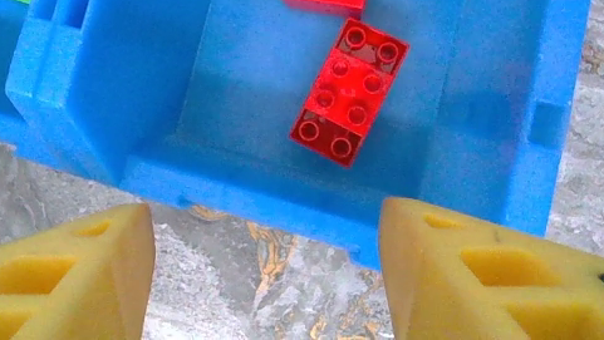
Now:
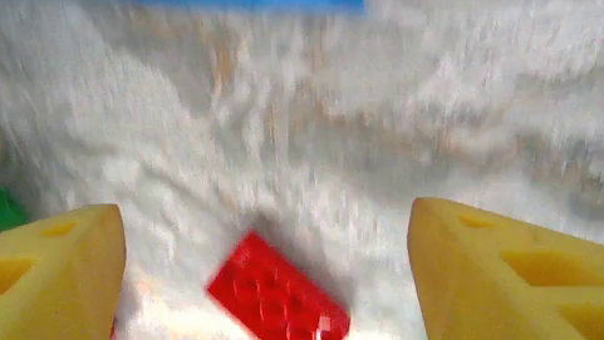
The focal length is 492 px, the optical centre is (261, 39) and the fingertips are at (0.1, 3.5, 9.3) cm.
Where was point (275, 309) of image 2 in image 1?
out of view
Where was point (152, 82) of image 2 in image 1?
[191, 261]
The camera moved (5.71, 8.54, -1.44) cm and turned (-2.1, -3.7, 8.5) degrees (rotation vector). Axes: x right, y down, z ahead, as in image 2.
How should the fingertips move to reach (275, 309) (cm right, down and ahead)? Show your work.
In image 1: out of view, so can't triangulate
Depth: about 22.6 cm
Right of the camera: about 0.7 cm
Down from the camera: about 12.6 cm
From the fingertips = (right, down, depth) - fingertips = (0.7, 12.6, 22.6) - (0.1, 3.5, 9.3) = (0.6, 9.1, 13.3) cm
Between the fingers? no
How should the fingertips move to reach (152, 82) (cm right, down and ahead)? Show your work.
In image 1: (191, 261)
Lens distortion: small
Corrected for the turn = (191, 261) rotated by (2.1, 3.7, -8.5) degrees = (255, 244)
Shift in y = 244 - 82 = 162 px
Pixels from centre = 244 - 39 = 205 px
Depth = (focal length * move down - pixels from centre * move ahead) / shift = (492 * 8.54 - 205 * (-1.44)) / 162 = (4201.68 - (-295.2)) / 162 = 4496.88 / 162 = 27.8 cm
Right of the camera = (x - centre x) * depth / focal length = (152 - 261) * 27.8 / 492 = -6.2 cm
Down from the camera = (y - centre y) * depth / focal length = (82 - 39) * 27.8 / 492 = 2.4 cm
From the fingertips = (right, down, depth) - fingertips = (-6.2, 2.4, 27.8) - (0.1, 3.5, 9.3) = (-6.3, -1.1, 18.5) cm
Between the fingers? no
